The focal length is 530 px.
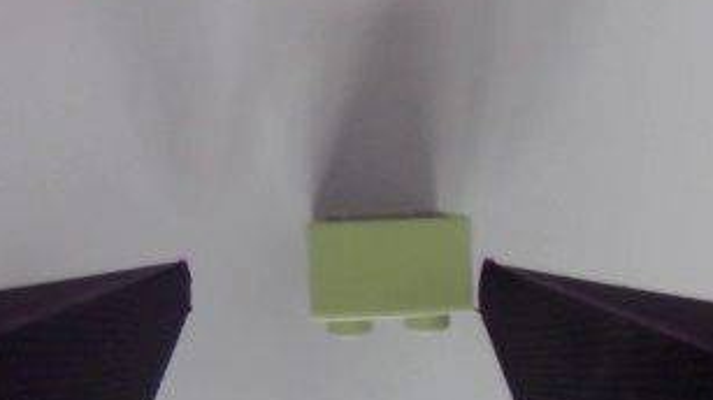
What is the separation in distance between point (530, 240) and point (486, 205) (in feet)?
0.051

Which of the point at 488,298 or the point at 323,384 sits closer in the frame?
the point at 488,298

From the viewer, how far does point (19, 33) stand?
0.406 feet

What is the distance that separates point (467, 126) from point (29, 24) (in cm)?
12.6

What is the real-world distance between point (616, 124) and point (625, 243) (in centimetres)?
3.4

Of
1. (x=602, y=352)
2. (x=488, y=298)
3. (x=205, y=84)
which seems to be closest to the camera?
(x=602, y=352)

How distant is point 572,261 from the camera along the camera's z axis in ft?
0.442

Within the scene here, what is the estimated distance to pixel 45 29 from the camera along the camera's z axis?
0.124m

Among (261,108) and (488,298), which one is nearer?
(488,298)

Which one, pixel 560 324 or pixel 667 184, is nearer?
pixel 560 324

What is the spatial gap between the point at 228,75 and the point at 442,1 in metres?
0.059

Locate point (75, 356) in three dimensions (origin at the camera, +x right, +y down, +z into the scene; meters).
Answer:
(-0.039, 0.023, 0.064)

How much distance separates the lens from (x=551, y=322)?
7.9 cm

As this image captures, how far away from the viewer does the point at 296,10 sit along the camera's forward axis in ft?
0.423

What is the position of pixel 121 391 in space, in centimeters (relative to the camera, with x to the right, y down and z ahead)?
(-3.9, 3.3, 7.9)

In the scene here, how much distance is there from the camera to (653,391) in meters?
0.053

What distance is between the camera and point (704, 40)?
137mm

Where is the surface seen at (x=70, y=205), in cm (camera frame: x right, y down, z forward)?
(-7.5, 0.3, 12.6)

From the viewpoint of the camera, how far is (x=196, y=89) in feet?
0.419

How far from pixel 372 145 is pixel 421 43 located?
30 millimetres

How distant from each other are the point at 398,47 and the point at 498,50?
0.027 m

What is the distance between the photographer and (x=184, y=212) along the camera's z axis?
0.420ft

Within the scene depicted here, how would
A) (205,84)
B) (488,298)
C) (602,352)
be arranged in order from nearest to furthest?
(602,352) < (488,298) < (205,84)
